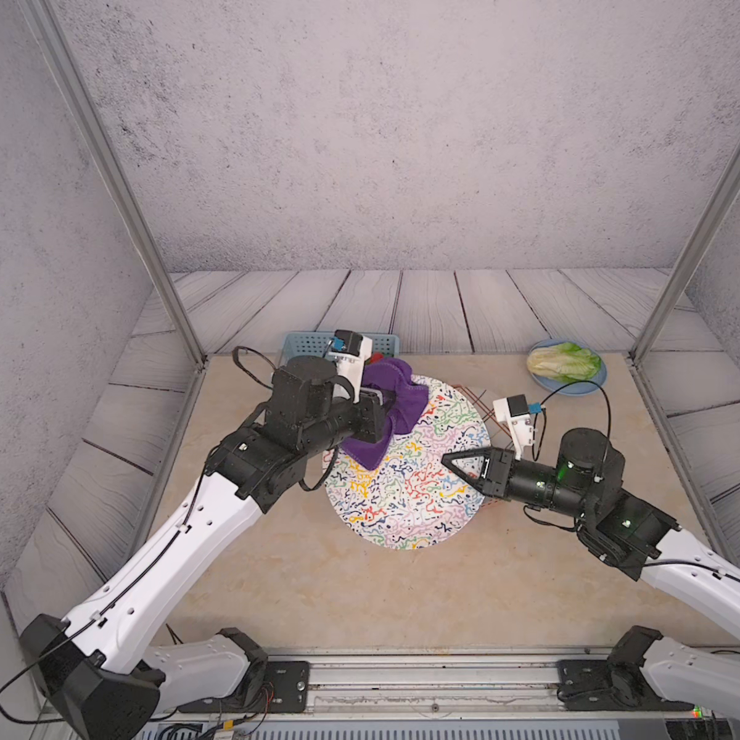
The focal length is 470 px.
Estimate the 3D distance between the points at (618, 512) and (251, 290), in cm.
91.3
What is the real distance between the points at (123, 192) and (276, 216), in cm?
29.2
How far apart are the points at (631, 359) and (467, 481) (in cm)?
85.3
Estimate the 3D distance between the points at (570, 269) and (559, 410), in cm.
33.5
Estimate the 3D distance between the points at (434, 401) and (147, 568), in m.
0.419
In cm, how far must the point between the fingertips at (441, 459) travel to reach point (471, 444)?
4.8
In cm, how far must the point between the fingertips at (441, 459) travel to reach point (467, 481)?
5.3
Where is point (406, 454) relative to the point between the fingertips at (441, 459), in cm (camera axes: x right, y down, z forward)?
-5.1, -0.5, 1.9
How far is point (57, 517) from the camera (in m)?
0.749
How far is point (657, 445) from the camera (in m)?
1.067
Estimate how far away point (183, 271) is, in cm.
108.2
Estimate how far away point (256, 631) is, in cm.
81.4
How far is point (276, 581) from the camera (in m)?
0.865
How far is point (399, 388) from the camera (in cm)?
67.9
